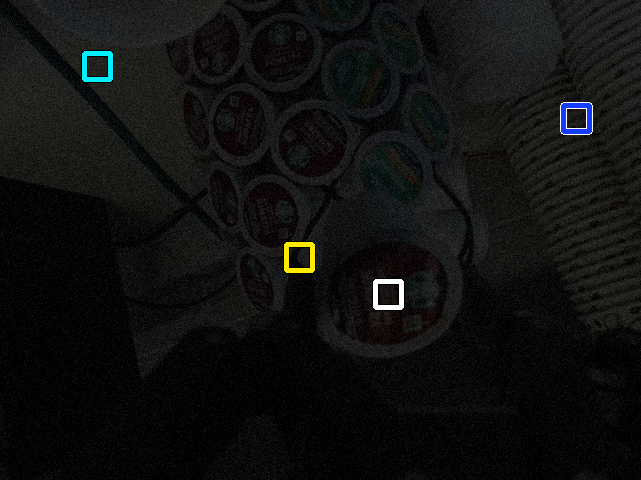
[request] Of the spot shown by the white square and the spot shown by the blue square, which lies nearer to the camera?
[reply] the spot shown by the white square
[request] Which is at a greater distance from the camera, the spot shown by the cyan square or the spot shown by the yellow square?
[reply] the spot shown by the cyan square
